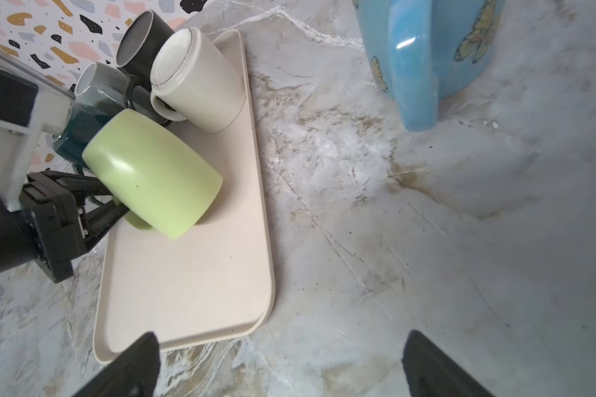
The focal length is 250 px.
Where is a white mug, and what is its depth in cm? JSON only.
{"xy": [197, 82], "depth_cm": 26.4}
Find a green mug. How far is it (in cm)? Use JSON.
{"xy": [154, 175], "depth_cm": 23.1}
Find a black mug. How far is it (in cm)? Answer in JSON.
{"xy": [139, 39], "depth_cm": 29.9}
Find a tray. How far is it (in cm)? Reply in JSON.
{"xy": [193, 290], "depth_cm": 26.8}
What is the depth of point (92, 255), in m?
0.406
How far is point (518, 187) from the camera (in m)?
0.156
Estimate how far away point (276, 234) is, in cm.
23.7
